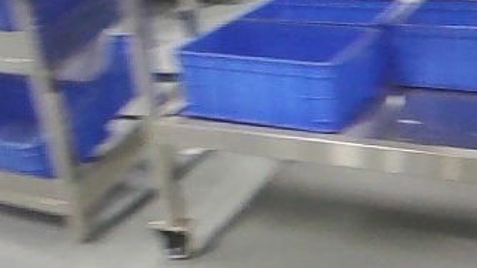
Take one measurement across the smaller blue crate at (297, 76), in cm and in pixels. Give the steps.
Actual span ≈ 51.7 cm
Opposite edges: (183, 69), (383, 82)
Span in pixels = √((383 − 183)² + (82 − 69)²) = 200 px
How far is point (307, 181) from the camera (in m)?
2.199
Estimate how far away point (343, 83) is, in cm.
160.4
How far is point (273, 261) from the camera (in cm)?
180.8
